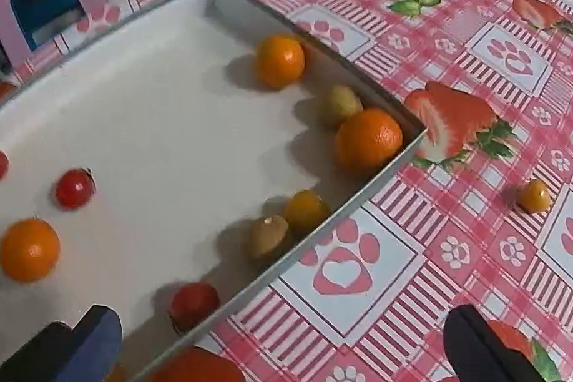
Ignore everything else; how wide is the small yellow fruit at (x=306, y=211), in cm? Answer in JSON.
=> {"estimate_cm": 2}
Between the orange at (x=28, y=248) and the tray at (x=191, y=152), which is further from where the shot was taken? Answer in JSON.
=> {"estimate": "tray"}
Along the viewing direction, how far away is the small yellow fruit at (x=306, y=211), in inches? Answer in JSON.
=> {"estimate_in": 7}
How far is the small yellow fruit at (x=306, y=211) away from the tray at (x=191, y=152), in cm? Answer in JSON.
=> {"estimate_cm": 8}
